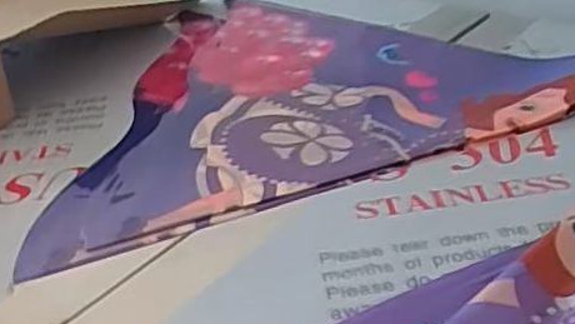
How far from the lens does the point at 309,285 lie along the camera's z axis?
52.6 centimetres

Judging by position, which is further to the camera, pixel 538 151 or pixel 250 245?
pixel 538 151

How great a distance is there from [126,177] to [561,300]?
14.73 inches

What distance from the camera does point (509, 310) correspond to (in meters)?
0.46

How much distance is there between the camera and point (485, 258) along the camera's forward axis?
1.739 feet

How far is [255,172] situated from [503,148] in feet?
0.68

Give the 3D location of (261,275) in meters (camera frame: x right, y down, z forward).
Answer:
(-0.018, 0.079, 0.542)

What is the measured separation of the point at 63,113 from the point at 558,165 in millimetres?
475

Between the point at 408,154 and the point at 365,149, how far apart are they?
0.122 ft

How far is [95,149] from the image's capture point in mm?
718

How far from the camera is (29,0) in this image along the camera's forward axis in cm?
105.3

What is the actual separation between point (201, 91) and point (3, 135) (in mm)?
197

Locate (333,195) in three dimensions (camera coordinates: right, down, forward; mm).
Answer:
(36, 27, 619)

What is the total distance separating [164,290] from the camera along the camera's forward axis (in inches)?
21.52

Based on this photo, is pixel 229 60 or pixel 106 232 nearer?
pixel 106 232

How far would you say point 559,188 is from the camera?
59.7 cm

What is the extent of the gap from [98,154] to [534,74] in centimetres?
41.7

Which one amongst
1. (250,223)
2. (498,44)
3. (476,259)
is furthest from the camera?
(498,44)

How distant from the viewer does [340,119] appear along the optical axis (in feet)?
2.34

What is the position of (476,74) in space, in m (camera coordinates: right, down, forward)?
(0.189, -0.087, 0.765)

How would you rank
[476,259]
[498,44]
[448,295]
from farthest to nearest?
[498,44], [476,259], [448,295]

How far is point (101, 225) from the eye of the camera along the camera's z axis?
0.61 metres
